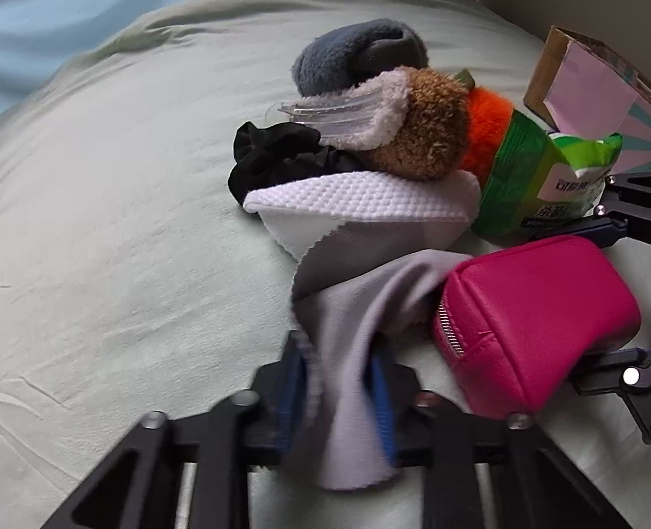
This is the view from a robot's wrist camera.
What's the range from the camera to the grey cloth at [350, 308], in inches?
4.8 in.
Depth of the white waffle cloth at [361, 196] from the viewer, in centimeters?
13.5 cm.
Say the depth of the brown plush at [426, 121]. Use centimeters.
12.3 cm.
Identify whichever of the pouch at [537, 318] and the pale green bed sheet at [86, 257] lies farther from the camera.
The pale green bed sheet.
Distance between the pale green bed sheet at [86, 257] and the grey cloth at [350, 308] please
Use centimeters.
16.1 cm.
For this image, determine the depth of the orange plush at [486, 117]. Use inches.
6.1 in.
